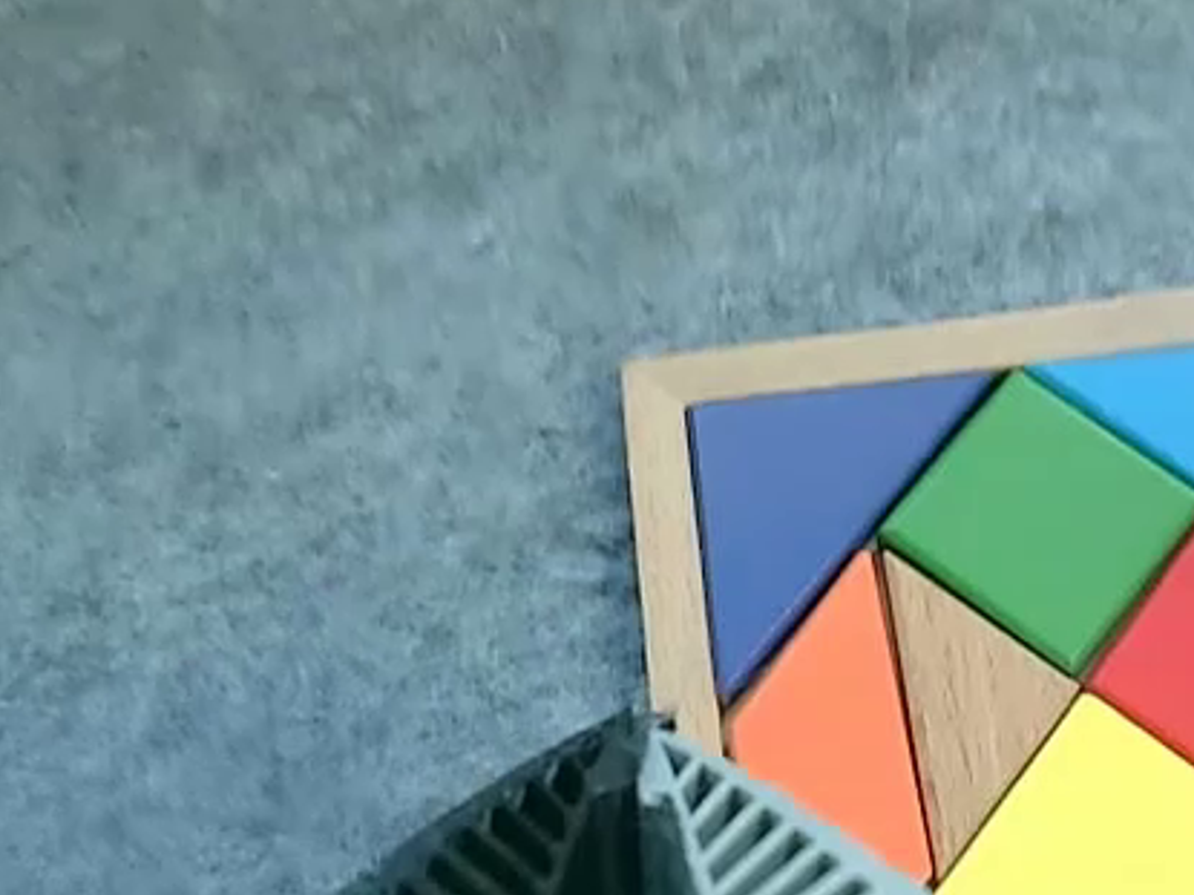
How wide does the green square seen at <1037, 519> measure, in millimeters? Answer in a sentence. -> The green square seen at <1037, 519> measures 35 millimeters across.
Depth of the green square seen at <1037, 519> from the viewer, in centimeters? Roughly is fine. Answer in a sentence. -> The distance from the camera to the green square seen at <1037, 519> is 19 centimeters.
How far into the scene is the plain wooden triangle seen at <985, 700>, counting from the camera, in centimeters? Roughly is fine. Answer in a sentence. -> The plain wooden triangle seen at <985, 700> is at a depth of 18 centimeters.
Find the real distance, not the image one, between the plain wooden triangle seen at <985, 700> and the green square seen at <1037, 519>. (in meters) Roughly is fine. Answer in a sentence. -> In the real scene, the plain wooden triangle seen at <985, 700> and the green square seen at <1037, 519> are separated by 0.03 meters, point to point.
